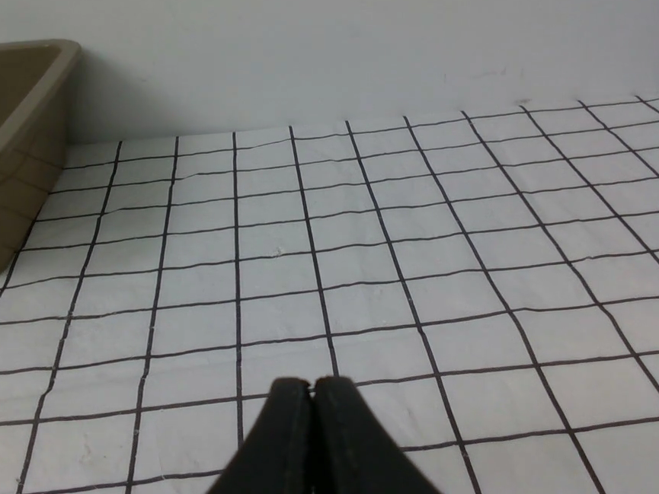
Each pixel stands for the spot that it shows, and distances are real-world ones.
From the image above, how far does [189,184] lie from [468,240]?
0.216 meters

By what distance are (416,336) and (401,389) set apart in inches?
1.54

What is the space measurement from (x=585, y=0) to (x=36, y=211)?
0.442 m

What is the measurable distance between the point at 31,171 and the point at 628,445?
15.27 inches

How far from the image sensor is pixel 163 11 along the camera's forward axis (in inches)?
20.87

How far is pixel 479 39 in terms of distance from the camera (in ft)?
1.834

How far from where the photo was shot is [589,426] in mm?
306

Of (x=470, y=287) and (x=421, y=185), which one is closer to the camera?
(x=470, y=287)

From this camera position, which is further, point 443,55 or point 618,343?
point 443,55

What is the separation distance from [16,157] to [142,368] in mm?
169

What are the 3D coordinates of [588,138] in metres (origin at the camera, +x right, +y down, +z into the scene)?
(0.194, -0.082, 0.534)

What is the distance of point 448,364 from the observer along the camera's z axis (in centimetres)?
34.2

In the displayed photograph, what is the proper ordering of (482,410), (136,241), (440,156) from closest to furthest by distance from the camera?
(482,410) < (136,241) < (440,156)

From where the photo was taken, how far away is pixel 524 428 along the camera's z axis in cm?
30.7

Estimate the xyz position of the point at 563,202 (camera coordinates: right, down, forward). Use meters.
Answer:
(0.152, -0.029, 0.460)

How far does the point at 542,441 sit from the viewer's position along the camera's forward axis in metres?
0.301

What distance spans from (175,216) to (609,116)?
350 millimetres

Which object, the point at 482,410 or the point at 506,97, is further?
the point at 506,97

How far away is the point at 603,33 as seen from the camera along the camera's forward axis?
22.15 inches

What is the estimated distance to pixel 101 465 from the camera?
0.302 meters

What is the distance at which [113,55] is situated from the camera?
54.8 centimetres

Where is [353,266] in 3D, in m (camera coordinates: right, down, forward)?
(0.015, 0.011, 0.416)

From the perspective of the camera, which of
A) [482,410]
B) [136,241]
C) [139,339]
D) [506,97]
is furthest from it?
[506,97]
